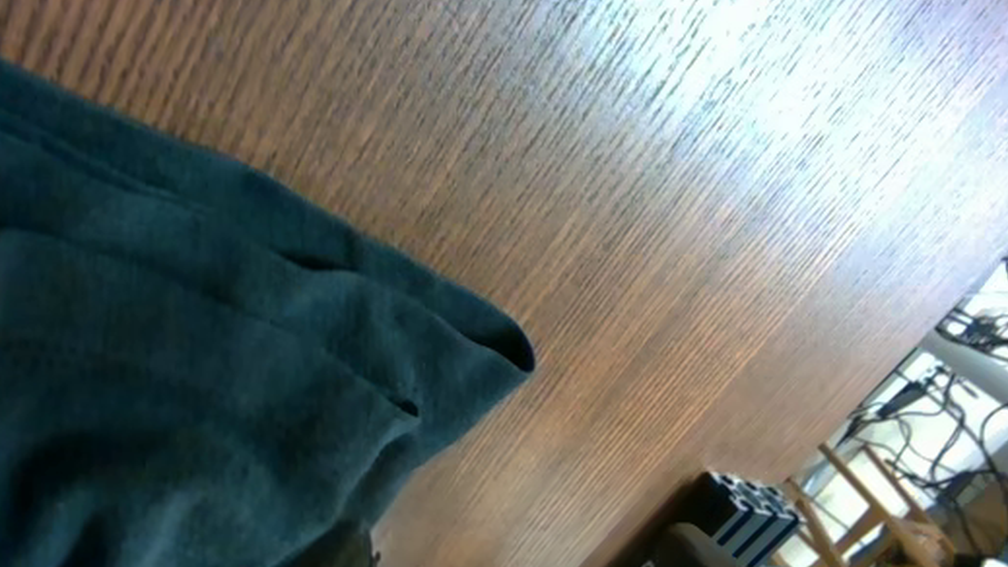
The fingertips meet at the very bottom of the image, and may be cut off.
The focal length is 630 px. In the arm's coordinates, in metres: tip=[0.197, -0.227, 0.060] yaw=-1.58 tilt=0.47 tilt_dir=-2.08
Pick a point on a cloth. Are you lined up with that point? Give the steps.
Cloth: at (193, 369)
Where the gripper would land: (392, 307)
Gap right in the image ≈ -0.043 m
Gap up in the image ≈ -0.004 m
Image right, in the arm's axes = (cos(yaw), sin(yaw)) = (cos(-1.58), sin(-1.58)) = (-0.009, -1.000)
Image up, in the arm's axes = (-sin(yaw), cos(yaw)) = (1.000, -0.009)
Move = gap right × image right + gap up × image up = -0.043 × (-0.009, -1.000) + (-0.004) × (1.000, -0.009) = (-0.004, 0.043) m
Goal = tip + move = (0.197, -0.227) + (-0.004, 0.043) = (0.193, -0.184) m
Distance to move = √((-0.004)² + 0.043²) = 0.043 m
Lined up (within 0.02 m)? 0.043 ≥ 0.02, so no
